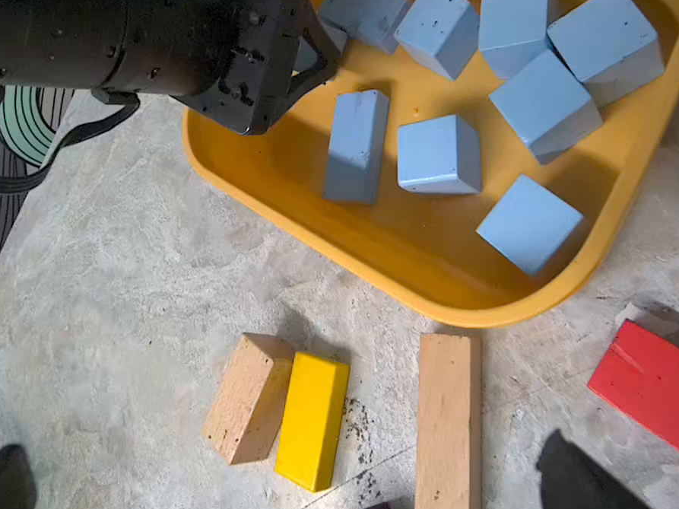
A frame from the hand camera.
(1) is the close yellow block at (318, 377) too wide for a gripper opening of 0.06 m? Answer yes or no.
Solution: no
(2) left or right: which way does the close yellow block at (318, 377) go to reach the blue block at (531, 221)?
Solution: right
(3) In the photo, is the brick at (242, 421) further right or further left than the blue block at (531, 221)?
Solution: left
